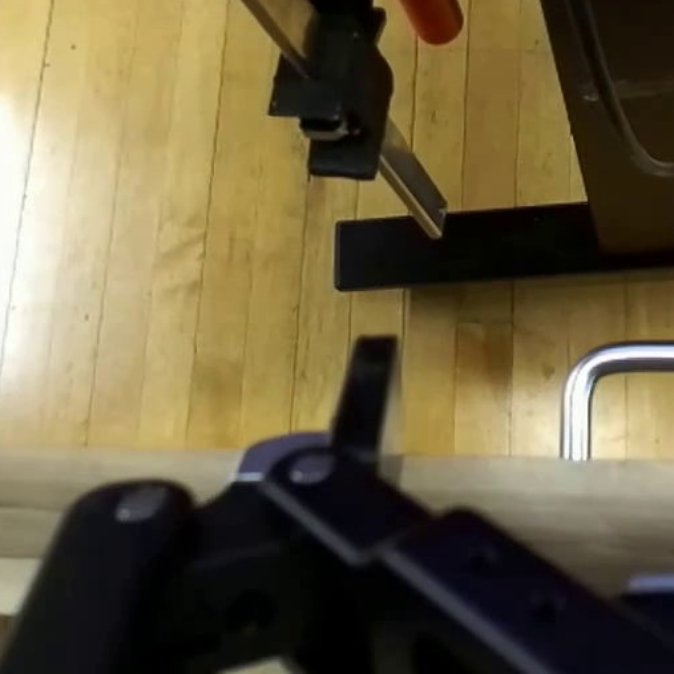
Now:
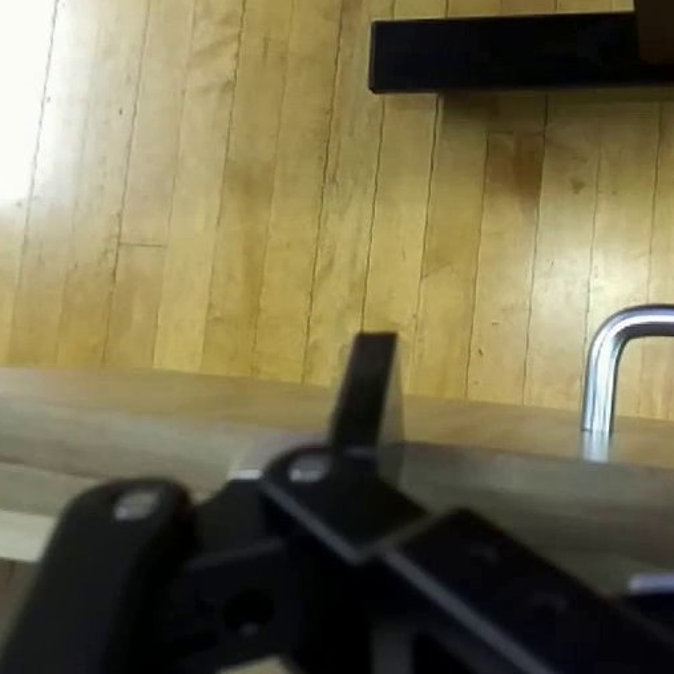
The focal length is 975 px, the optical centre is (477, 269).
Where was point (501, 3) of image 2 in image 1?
[463, 195]
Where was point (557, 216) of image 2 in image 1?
[530, 402]
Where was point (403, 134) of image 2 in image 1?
[371, 328]
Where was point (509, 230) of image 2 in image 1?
[483, 419]
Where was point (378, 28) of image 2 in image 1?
[341, 227]
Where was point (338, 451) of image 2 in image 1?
on the gripper
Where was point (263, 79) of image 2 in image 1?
[230, 278]
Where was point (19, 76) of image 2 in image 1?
out of view
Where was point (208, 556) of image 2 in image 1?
on the gripper
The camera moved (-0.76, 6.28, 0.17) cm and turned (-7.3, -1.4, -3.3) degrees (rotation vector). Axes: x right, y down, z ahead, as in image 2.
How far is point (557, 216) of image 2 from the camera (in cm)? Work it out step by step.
Match in image 1: (530, 402)
Lens distortion: small
Corrected for the turn = (530, 402) rotated by (7.3, 1.4, 3.3) degrees = (549, 281)
Parallax in y = 281 - 216 = 65 px
Pixels from centre = 281 - 269 = 12 px
Depth = (focal length · move down - pixels from centre · move ahead) / parallax = (975 · 6.28 - 12 · 0.17) / 65 = (6123 - 2.04) / 65 = 6120.96 / 65 = 94.2 cm
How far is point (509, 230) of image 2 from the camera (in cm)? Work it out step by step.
Match in image 1: (483, 419)
Lens distortion: small
Corrected for the turn = (483, 419) rotated by (7.3, 1.4, 3.3) degrees = (502, 294)
Parallax in y = 294 - 230 = 64 px
Pixels from centre = 294 - 269 = 25 px
Depth = (focal length · move down - pixels from centre · move ahead) / parallax = (975 · 6.28 - 25 · 0.17) / 64 = (6123 - 4.25) / 64 = 6118.75 / 64 = 95.6 cm
